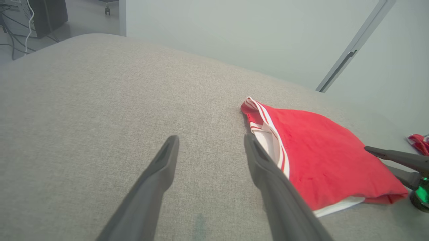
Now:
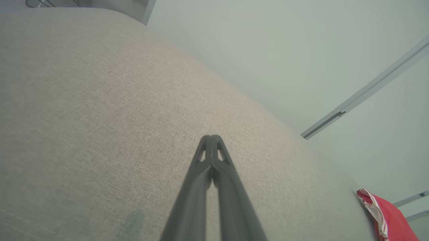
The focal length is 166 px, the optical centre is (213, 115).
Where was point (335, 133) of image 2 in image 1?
[352, 76]
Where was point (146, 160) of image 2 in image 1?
hidden
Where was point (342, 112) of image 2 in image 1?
[354, 51]
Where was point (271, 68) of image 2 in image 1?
[264, 32]
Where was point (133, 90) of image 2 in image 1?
[131, 104]
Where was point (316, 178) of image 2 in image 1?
[345, 128]
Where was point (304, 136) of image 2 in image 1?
[320, 89]
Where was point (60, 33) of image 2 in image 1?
[44, 75]
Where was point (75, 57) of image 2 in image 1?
[66, 92]
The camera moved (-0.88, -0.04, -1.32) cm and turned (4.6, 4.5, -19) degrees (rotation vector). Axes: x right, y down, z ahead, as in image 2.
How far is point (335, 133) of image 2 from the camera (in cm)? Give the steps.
In image 1: (352, 76)
Lens distortion: too large to triangulate
Estimated depth ≈ 86.6 cm
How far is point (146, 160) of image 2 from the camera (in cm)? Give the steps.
In image 1: hidden, so can't triangulate
Estimated depth ≈ 18.4 cm
